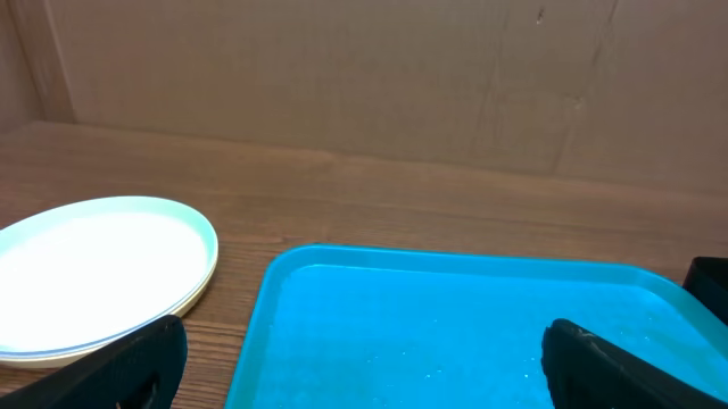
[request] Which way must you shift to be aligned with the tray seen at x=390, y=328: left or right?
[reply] Right
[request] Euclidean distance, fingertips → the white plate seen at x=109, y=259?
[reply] Around 341 mm
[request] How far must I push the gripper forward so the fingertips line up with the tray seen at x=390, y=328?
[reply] Around 156 mm
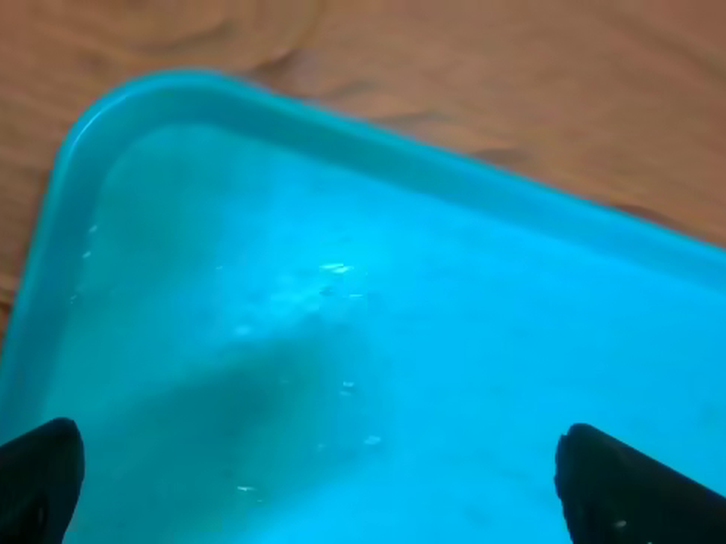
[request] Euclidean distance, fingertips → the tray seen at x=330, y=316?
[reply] Around 110 mm
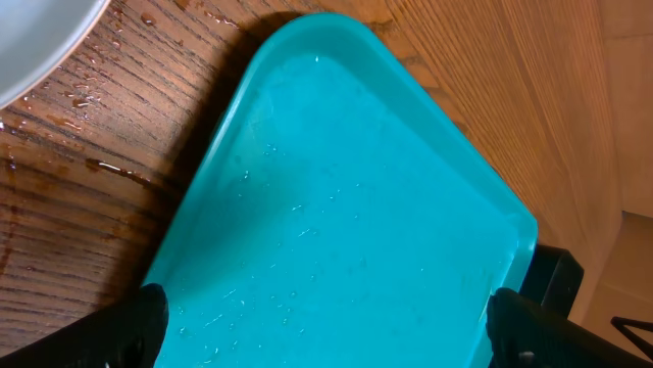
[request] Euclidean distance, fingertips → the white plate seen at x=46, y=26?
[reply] Around 103 mm
